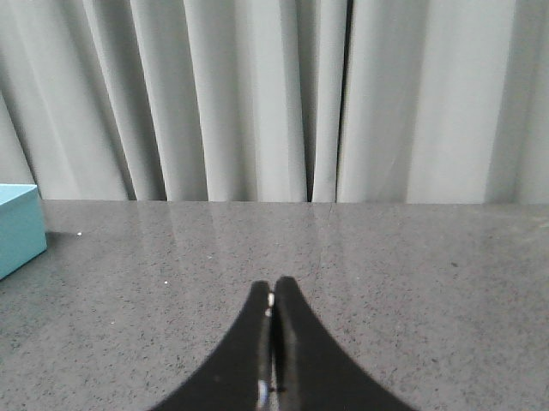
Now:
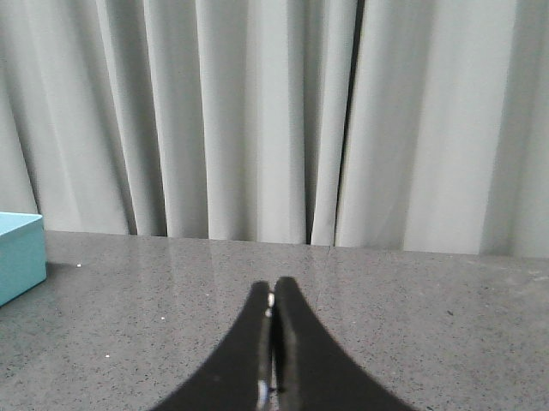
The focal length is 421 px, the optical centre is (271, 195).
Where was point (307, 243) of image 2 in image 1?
[308, 200]
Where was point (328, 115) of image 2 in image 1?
[324, 65]
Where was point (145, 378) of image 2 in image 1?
[151, 343]
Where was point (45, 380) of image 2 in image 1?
[52, 349]
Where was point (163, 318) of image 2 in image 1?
[166, 283]
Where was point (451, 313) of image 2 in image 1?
[455, 265]
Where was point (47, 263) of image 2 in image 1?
[47, 233]
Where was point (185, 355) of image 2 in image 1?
[190, 318]
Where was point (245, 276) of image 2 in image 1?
[247, 237]
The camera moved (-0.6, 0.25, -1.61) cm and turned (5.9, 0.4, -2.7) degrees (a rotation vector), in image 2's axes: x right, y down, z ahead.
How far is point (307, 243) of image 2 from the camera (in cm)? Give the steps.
In image 1: (308, 200)
Lens distortion: small
Without the rotation = (308, 200) rotated by (-5.9, -0.4, 2.7) degrees = (304, 245)
Shift in x = 304 - 307 = -3 px, too small to triangulate
Depth by eye ~ 77.8 cm
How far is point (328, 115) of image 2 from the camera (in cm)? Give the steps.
In image 1: (324, 65)
Lens distortion: small
Without the rotation = (324, 65) rotated by (-5.9, -0.4, 2.7) degrees = (325, 114)
Shift in x = 325 - 328 = -3 px, too small to triangulate
Depth by eye ~ 68.3 cm
